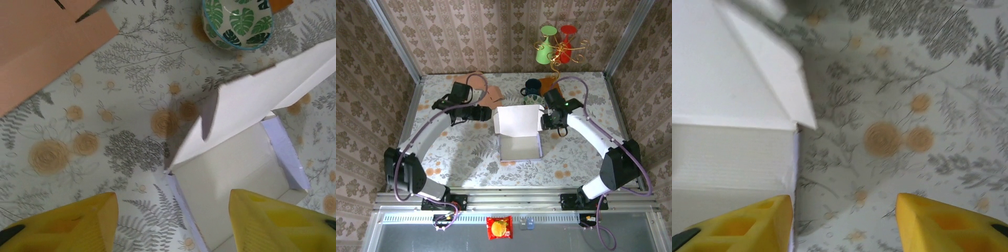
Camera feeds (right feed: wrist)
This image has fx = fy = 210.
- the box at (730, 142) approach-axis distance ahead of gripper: 12.0 cm
